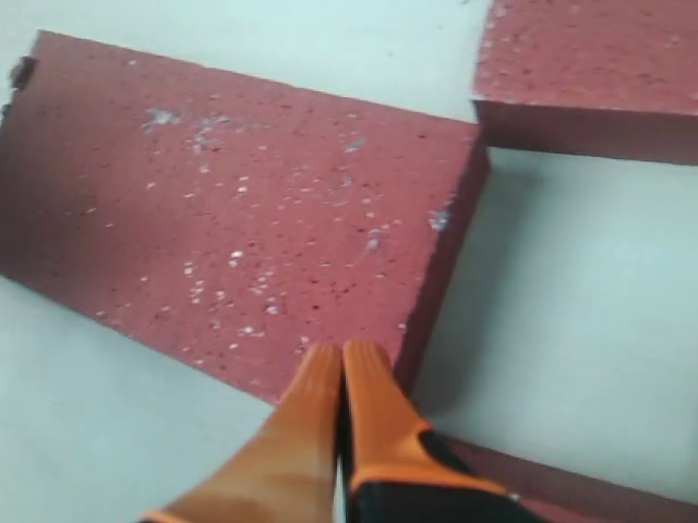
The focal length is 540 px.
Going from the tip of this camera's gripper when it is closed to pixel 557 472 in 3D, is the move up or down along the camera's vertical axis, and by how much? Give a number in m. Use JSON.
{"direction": "down", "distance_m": 0.053}

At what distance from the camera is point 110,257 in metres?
0.242

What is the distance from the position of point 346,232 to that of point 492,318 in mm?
71

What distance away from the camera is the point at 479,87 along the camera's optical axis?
0.646 ft

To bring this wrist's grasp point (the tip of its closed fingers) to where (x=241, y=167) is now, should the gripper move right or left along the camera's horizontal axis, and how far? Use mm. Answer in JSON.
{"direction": "left", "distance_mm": 44}

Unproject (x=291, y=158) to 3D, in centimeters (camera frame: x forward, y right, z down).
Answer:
(22.0, -2.3, -3.3)

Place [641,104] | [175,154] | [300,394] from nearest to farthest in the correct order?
[300,394] < [641,104] < [175,154]

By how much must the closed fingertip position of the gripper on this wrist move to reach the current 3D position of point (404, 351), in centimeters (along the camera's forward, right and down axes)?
(7.6, 2.1, 0.9)

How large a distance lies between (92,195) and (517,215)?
192 millimetres

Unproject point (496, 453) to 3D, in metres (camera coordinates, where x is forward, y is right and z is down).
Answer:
(0.208, 0.057, 0.083)

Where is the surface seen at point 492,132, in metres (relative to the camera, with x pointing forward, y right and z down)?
(0.225, 0.060, -0.044)

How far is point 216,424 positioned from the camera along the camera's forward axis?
0.252 metres

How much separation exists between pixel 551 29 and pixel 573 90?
0.081 ft

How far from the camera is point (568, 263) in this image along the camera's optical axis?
217mm

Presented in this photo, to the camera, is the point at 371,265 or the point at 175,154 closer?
the point at 371,265

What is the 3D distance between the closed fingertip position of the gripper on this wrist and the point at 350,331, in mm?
78

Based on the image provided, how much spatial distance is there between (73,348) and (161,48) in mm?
181

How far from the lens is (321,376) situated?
3.80 inches

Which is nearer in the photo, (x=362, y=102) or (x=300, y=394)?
(x=300, y=394)

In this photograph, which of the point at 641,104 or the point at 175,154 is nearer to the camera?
the point at 641,104

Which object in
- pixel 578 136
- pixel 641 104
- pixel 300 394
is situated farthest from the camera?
pixel 578 136

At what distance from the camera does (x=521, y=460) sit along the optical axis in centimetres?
20.5

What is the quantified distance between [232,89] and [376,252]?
0.327 feet

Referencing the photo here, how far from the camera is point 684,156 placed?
0.203 m

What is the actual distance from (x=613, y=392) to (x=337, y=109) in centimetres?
15.1

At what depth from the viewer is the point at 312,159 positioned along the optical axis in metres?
0.216

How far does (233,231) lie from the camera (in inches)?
8.78
